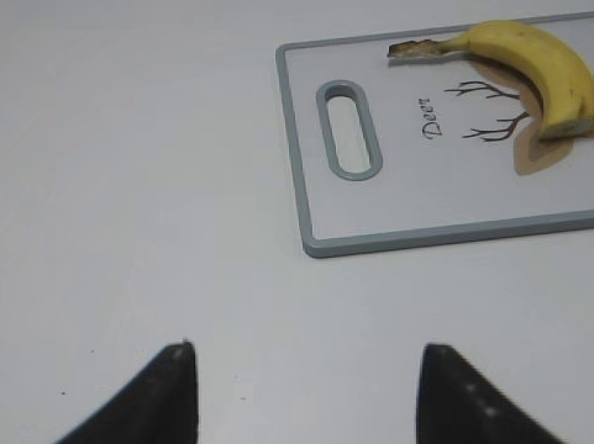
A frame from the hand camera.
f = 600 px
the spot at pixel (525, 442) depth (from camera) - 82 millimeters.
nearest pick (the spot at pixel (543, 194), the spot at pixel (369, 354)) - The spot at pixel (369, 354).
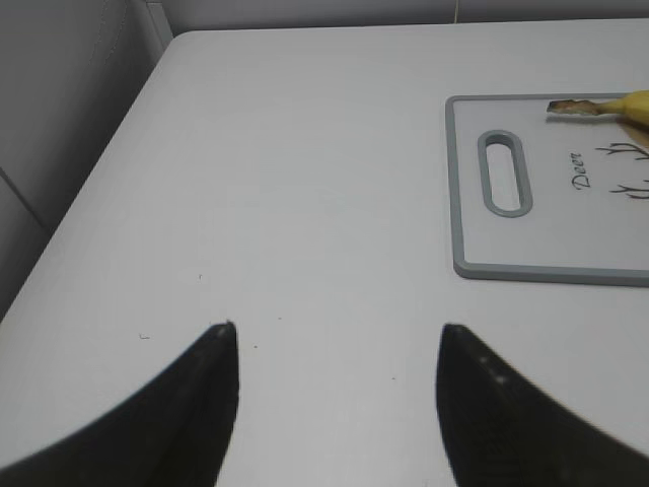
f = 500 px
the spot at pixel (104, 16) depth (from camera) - 620 millimeters.
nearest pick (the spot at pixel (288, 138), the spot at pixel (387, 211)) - The spot at pixel (387, 211).
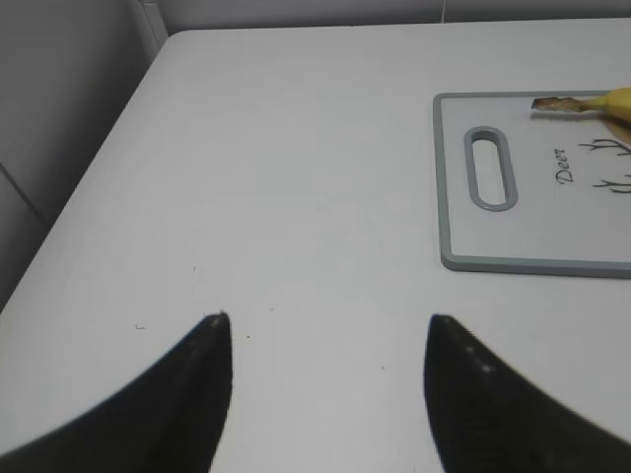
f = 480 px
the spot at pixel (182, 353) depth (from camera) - 96 millimeters.
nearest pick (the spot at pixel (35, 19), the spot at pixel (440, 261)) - The spot at pixel (440, 261).
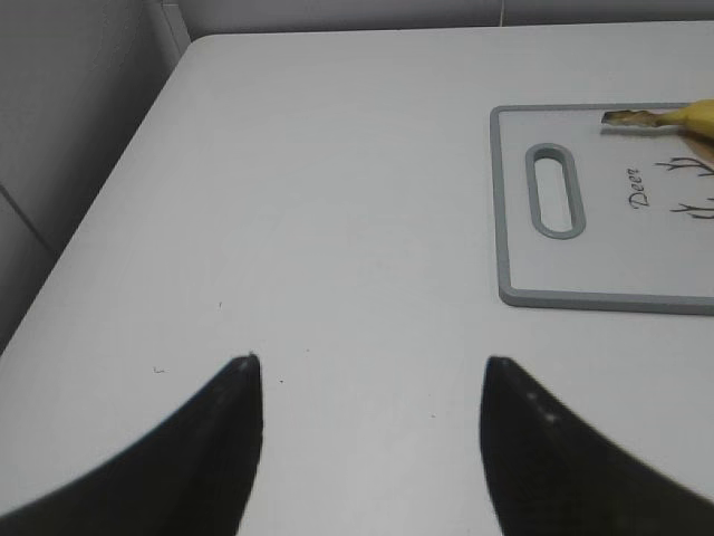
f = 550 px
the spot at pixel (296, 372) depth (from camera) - 379 millimeters.
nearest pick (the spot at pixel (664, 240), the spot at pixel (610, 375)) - The spot at pixel (610, 375).
